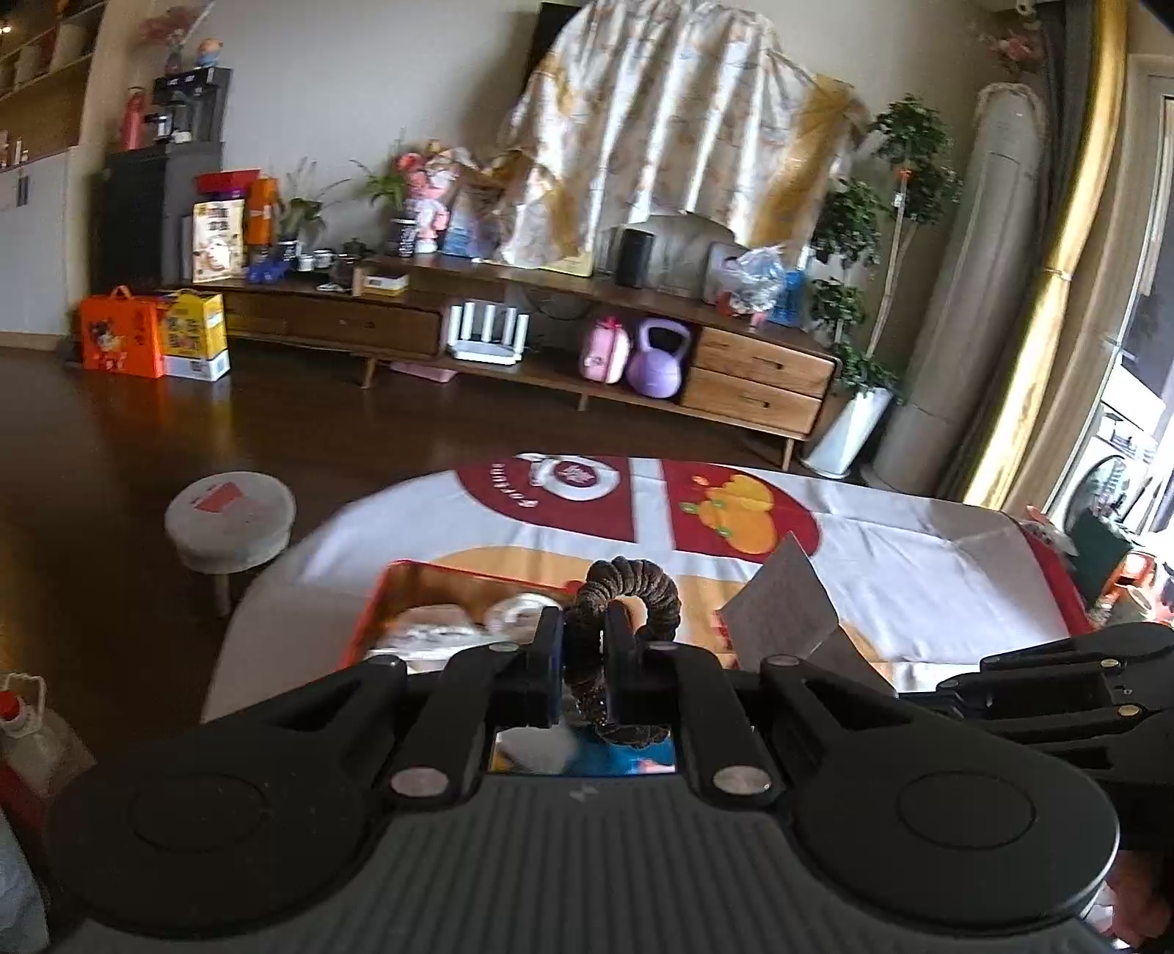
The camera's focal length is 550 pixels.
A robot reported the brown hair scrunchie as the less distant object compared with the purple kettlebell. Was that report accurate? Format: JSON

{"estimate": "yes"}

Switching sharp focus from the purple kettlebell to the brown hair scrunchie, should the focus distance move farther or nearer? Format: JSON

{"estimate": "nearer"}

